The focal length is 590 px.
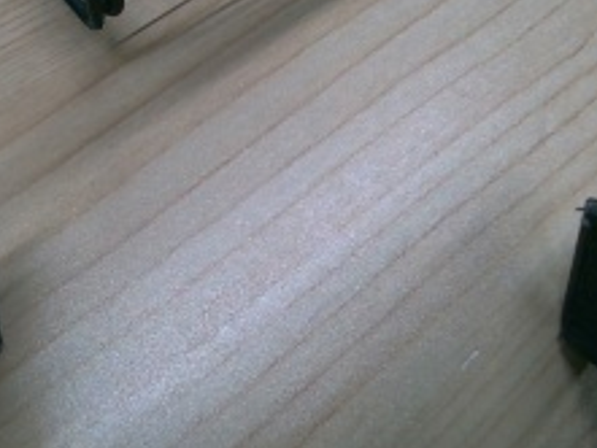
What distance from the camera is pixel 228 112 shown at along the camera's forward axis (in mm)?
113

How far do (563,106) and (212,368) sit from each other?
0.277 feet

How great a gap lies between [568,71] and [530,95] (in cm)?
1.1

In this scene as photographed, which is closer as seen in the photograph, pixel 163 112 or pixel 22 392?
pixel 22 392

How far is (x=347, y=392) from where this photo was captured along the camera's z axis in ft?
0.315

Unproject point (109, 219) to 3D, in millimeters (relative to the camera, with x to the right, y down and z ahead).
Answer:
(-34, -1, 102)

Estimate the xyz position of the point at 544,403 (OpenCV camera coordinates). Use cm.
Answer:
(3.8, 2.8, 9.9)

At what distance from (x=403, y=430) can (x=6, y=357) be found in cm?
6.4

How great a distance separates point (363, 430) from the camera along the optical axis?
9.4 centimetres

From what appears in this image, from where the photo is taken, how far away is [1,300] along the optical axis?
94mm

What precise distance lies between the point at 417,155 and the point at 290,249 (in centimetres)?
3.1

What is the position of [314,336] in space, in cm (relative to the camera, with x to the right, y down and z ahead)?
(0.2, 1.8, 9.9)

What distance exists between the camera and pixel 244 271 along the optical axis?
10.1cm

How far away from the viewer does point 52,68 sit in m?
0.112

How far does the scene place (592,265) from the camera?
8.8cm

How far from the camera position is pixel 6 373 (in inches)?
3.54

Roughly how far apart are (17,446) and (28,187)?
0.044m

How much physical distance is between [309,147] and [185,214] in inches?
1.06

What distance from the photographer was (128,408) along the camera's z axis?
9.1 cm
